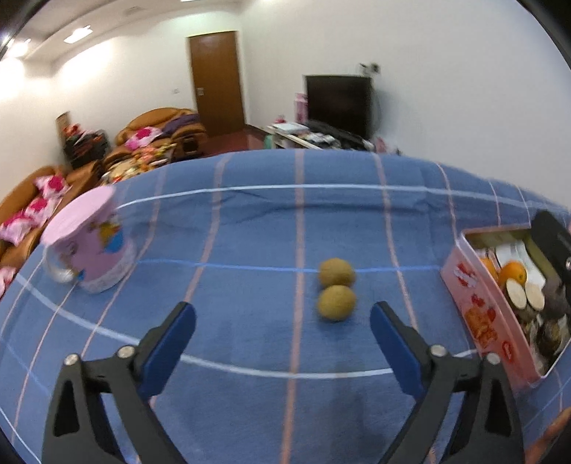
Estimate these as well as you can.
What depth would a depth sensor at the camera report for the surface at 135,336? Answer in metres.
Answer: 0.13 m.
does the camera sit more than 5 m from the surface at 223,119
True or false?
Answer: False.
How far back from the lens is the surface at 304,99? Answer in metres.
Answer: 1.82 m.
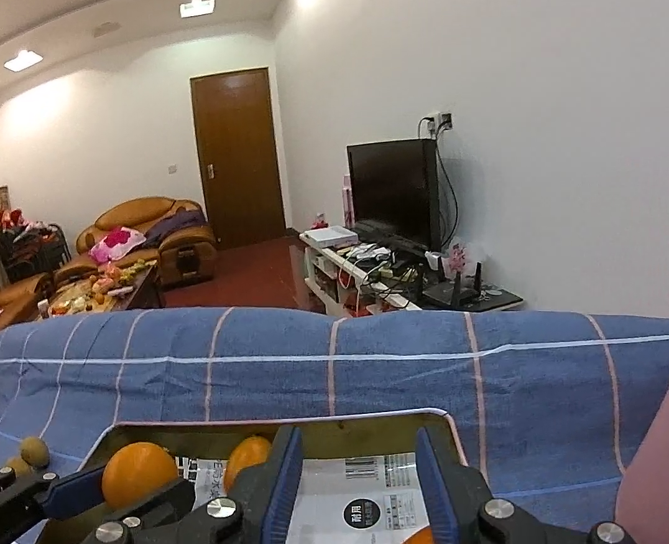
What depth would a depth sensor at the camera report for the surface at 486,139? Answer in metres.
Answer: 1.24 m.
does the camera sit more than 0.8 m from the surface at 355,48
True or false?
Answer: True.
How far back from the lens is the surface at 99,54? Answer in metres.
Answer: 3.26 m.
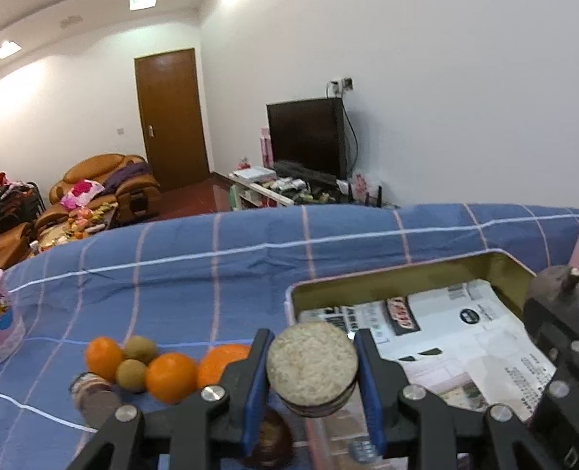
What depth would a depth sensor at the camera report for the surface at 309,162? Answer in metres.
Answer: 1.73 m.
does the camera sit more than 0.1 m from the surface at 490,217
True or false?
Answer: True.
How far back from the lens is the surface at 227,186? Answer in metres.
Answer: 3.85 m.
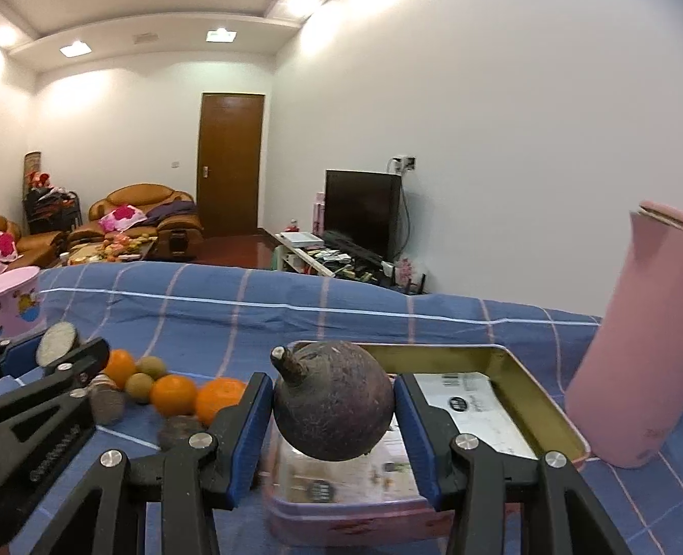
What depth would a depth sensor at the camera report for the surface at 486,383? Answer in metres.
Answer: 0.27 m.
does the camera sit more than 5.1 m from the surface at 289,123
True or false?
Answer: False.
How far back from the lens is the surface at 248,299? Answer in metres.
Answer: 0.32 m.
